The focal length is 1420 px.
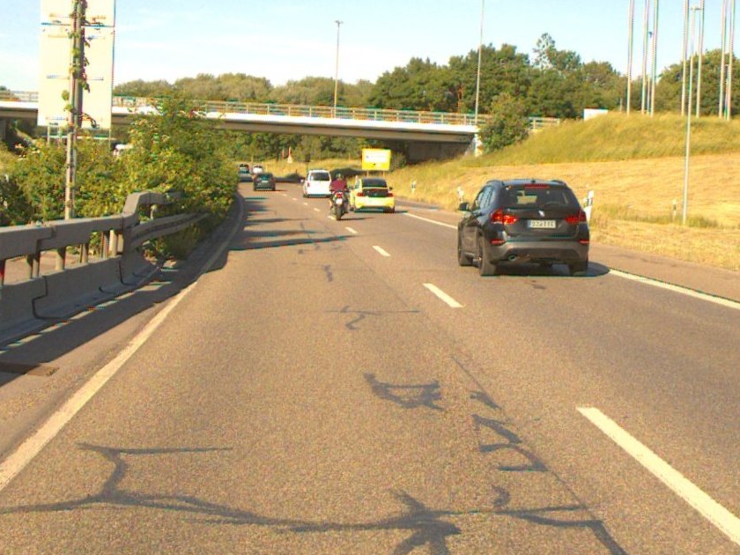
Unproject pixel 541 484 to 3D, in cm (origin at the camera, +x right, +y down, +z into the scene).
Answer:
(86, 99, 724)

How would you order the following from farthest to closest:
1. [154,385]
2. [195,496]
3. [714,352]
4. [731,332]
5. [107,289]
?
[107,289] > [731,332] > [714,352] > [154,385] > [195,496]

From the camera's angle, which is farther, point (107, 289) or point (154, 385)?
point (107, 289)

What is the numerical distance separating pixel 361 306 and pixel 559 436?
876 cm

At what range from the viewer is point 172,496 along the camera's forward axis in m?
6.91

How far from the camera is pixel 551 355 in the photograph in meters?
12.4

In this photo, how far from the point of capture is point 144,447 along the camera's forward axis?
8.09m

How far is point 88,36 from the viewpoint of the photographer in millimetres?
25191

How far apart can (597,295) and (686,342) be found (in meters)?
5.40

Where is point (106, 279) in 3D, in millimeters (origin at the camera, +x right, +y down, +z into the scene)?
(-3404, 25, 18326)

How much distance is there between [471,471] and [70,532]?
230 cm

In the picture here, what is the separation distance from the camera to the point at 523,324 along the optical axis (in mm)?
15216

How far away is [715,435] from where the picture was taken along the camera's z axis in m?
8.77

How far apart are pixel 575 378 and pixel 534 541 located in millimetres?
4983

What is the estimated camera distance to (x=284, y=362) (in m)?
12.0

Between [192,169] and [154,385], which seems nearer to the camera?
[154,385]

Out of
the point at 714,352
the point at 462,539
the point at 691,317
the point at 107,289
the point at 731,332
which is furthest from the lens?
the point at 107,289

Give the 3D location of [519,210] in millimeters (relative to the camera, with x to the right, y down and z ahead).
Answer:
(2313, -1002, 22041)

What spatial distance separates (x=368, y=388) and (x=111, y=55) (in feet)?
52.9

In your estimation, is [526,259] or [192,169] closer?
[526,259]

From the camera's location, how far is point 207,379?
35.6ft

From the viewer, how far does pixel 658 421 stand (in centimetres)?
931

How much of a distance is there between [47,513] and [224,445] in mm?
1815
